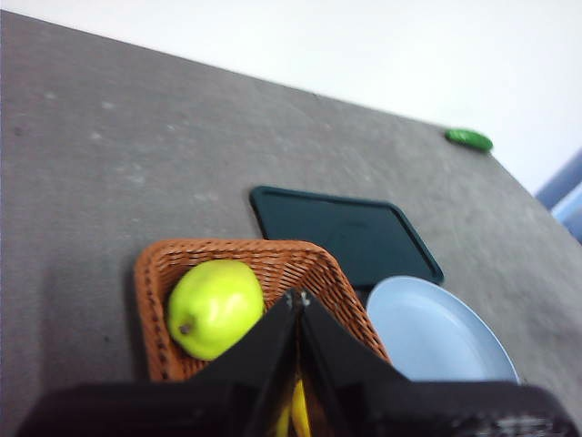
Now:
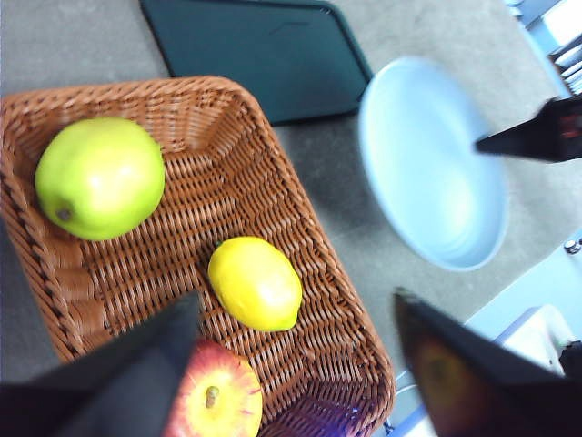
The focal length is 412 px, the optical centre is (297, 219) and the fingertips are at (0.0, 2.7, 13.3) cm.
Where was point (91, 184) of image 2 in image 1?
[210, 303]
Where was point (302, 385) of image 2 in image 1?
out of view
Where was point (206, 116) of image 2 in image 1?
[295, 271]
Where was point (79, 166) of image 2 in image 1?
[204, 289]
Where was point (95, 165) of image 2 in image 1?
[215, 290]
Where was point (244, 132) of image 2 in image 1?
[325, 286]
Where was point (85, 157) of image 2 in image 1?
[209, 283]
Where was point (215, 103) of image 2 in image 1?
[303, 261]
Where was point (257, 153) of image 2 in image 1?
[336, 303]
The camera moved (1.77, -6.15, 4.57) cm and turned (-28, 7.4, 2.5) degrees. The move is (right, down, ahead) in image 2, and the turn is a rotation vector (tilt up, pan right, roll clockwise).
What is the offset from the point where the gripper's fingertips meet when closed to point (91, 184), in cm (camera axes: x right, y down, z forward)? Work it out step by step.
In image 1: (210, 303)
Lens distortion: small
Corrected for the turn = (210, 303) rotated by (28, -7.4, -2.5) degrees = (149, 102)
Disparity in y = 102 - 184 = -82 px
Pixels from centre = 102 - 219 = -117 px
Depth = (focal length * move down - pixels from centre * move ahead) / disparity = (412 * (-6.15) - (-117) * 4.57) / (-82) = (-2533.8 - (-534.69)) / (-82) = -1999.11 / (-82) = 24.4 cm
Right of the camera = (x - centre x) * depth / focal length = (91 - 297) * 24.4 / 412 = -12.2 cm
Down from the camera = (y - centre y) * depth / focal length = (184 - 219) * 24.4 / 412 = -2.1 cm
From the fingertips = (right, down, depth) - fingertips = (-12.2, -2.1, 24.4) - (0.0, 2.7, 13.3) = (-12.2, -4.8, 11.1) cm
Is that point where the fingertips would close? no
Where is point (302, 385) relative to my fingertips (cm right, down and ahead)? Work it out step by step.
In image 1: out of view, so can't triangulate
Depth ~ 33.1 cm
Right of the camera = (x - centre x) * depth / focal length = (302 - 297) * 33.1 / 412 = 0.4 cm
Down from the camera = (y - centre y) * depth / focal length = (385 - 219) * 33.1 / 412 = 13.3 cm
From the fingertips = (right, down, depth) - fingertips = (0.4, 13.3, 33.1) - (0.0, 2.7, 13.3) = (0.4, 10.6, 19.8) cm
Is that point where the fingertips would close? no
